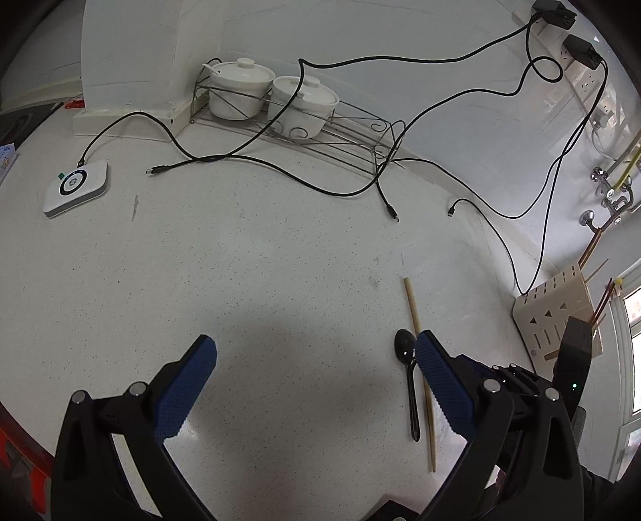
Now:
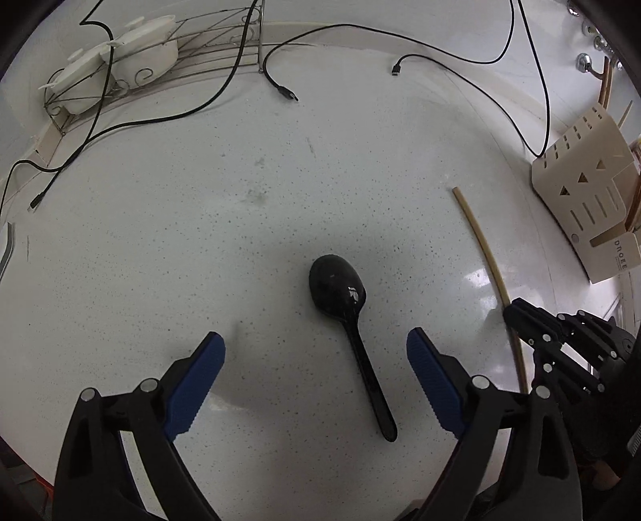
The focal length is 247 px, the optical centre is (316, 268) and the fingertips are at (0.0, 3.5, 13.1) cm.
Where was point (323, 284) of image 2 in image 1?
[400, 344]
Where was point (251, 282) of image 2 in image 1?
[366, 332]
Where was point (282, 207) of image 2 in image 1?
[386, 294]
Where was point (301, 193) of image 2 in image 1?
[395, 289]
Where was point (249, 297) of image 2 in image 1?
[364, 340]
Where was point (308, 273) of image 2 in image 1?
[394, 336]
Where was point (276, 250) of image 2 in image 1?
[380, 318]
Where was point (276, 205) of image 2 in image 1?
[383, 292]
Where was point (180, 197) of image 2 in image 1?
[327, 261]
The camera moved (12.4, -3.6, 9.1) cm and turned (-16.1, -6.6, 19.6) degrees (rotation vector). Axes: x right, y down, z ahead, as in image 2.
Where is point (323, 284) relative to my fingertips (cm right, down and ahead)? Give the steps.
In image 1: (400, 344)
Lens distortion: too large to triangulate
Depth ≈ 14.1 cm
Right of the camera = (x − centre x) × depth ÷ focal length = (323 − 316) × 14.1 ÷ 247 = 0.4 cm
Down from the camera = (y − centre y) × depth ÷ focal length = (284 − 268) × 14.1 ÷ 247 = 0.9 cm
From the fingertips = (right, down, depth) − fingertips = (0.4, 0.9, 14.1) − (0.0, 3.5, 13.1) = (0.4, -2.6, 1.0) cm
Between the fingers? no
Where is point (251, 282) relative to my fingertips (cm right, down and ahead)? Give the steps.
In image 1: (366, 332)
Lens distortion: small
With the camera's turn undone = (366, 332) rotated by (16.1, 6.6, -19.6) degrees = (402, 238)
Disparity in x = 402 − 251 = 151 px
Pixels from centre = 402 − 316 = 86 px
Depth = (focal length × move right − pixels from centre × move ahead) ÷ disparity = (247 × 12.4 − 86 × 9.1) ÷ 151 = (3062.8 − 782.6) ÷ 151 = 2280.2 ÷ 151 = 15.1 cm
Right of the camera = (x − centre x) × depth ÷ focal length = (251 − 316) × 15.1 ÷ 247 = -4.0 cm
Down from the camera = (y − centre y) × depth ÷ focal length = (282 − 268) × 15.1 ÷ 247 = 0.9 cm
From the fingertips = (right, down, depth) − fingertips = (-4.0, 0.9, 15.1) − (0.0, 3.5, 13.1) = (-4.0, -2.6, 2.0) cm
Between the fingers? no
